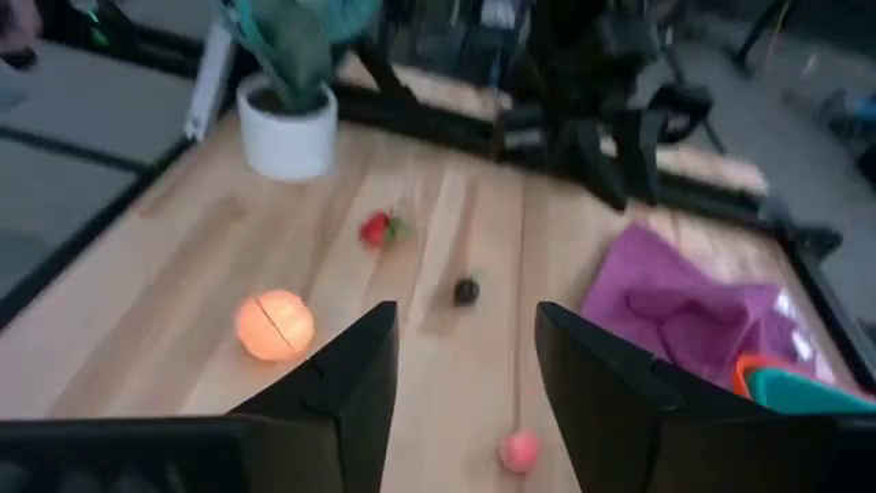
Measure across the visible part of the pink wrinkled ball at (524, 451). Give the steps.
True size ≈ 2.7 cm
Endpoints: (500, 451), (538, 451)
Size in pixels = 538 - 500 = 38 px
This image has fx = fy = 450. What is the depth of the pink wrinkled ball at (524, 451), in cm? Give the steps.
Depth = focal length × true size / size in pixels = 450 × 2.7 / 38 = 32.0 cm
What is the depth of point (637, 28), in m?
0.328
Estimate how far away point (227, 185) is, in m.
0.460
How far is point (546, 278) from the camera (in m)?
0.461
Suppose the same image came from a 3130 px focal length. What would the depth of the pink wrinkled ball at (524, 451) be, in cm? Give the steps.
Depth = focal length × true size / size in pixels = 3130 × 2.7 / 38 = 222.4 cm
